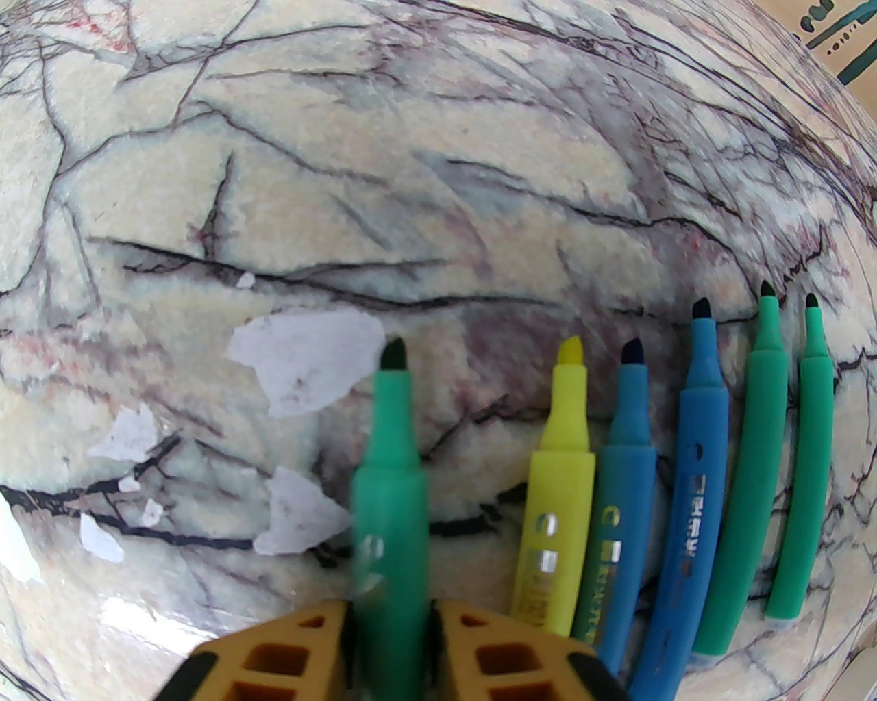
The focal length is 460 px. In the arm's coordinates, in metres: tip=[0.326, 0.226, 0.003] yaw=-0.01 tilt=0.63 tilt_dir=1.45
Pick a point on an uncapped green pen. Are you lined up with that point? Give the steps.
Uncapped green pen: pixel (390, 493)
Where the gripper would land if lowered straight down: (405, 583)
Gap right in the image ≈ -0.004 m
Gap up in the image ≈ 0.021 m
Image right, in the arm's axes = (cos(yaw), sin(yaw)) = (cos(-0.01), sin(-0.01)) = (1.000, -0.010)
Image up, in the arm's axes = (-sin(yaw), cos(yaw)) = (0.010, 1.000)
Move = gap right × image right + gap up × image up = -0.004 × (1.000, -0.010) + 0.021 × (0.010, 1.000) = (-0.004, 0.021) m
Target = tip + move = (0.326, 0.226) + (-0.004, 0.021) = (0.322, 0.247) m
Distance to move = √((-0.004)² + 0.021²) = 0.021 m
Lined up (within 0.02 m)? 0.021 ≥ 0.02, so no
